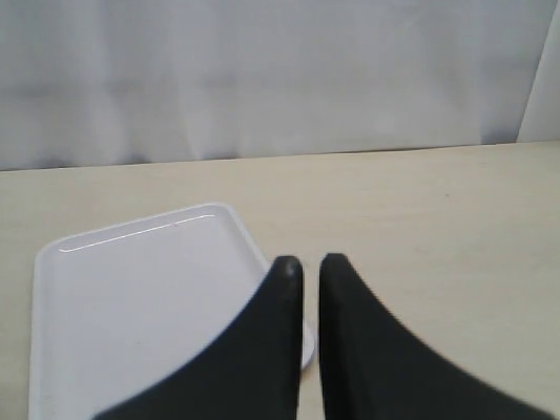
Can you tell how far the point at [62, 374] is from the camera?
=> About 41.2 cm.
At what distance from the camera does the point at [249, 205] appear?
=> Around 61.7 cm.
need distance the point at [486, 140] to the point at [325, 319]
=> Straight line: 71.0 cm.
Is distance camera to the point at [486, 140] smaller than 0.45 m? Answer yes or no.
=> no
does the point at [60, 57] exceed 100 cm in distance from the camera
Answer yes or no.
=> no
